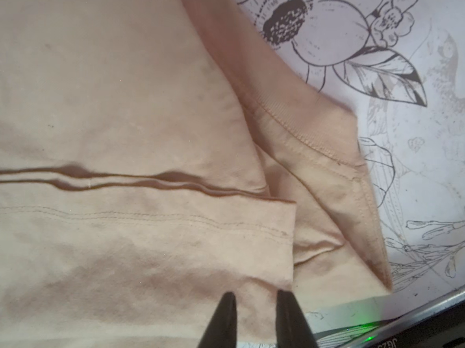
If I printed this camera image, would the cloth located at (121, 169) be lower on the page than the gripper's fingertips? No
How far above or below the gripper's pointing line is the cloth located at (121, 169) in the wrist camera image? Up: 1.7 centimetres
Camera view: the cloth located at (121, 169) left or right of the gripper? Left
